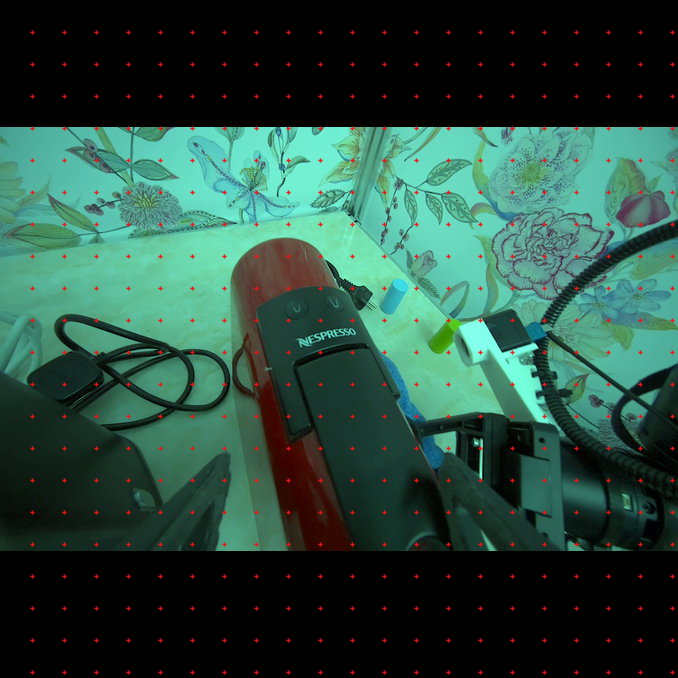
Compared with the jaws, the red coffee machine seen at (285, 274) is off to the left.
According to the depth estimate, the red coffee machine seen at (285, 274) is 6 in from the camera.
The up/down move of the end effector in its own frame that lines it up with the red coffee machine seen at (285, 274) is 2 in up.
